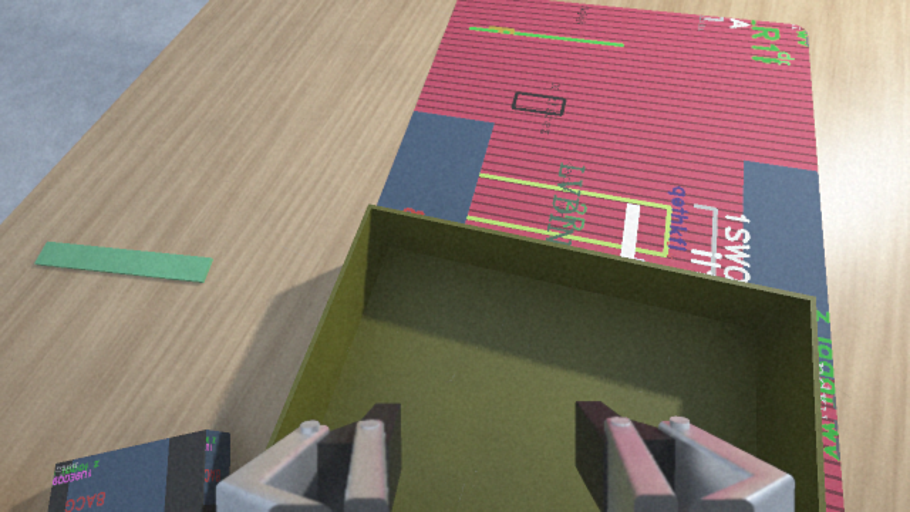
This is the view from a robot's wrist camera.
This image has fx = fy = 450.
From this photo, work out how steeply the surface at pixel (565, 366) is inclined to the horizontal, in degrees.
about 0°
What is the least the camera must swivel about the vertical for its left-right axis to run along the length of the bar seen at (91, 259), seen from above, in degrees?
about 8°
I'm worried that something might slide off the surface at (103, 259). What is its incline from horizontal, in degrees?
about 0°
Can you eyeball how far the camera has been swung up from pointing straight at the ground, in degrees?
about 26°
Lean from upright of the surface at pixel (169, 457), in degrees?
about 90°
